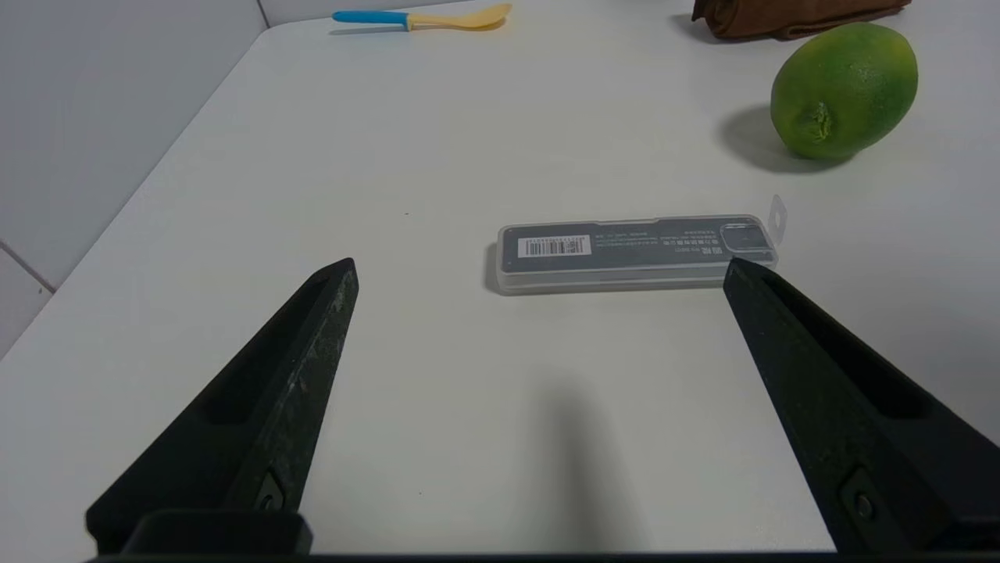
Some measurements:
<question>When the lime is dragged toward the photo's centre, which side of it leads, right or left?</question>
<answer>left</answer>
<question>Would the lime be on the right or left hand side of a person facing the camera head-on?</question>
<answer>left</answer>
